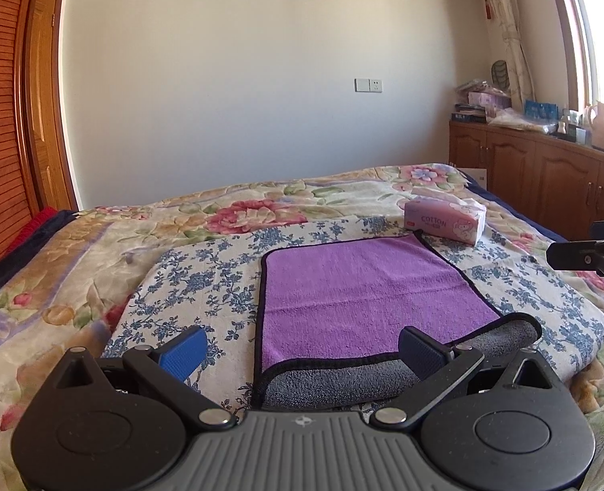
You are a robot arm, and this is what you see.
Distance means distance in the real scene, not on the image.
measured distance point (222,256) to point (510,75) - 188.6cm
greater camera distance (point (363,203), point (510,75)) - Point (510,75)
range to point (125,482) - 3.3cm
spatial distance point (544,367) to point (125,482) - 11.7cm
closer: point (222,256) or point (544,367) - Point (544,367)
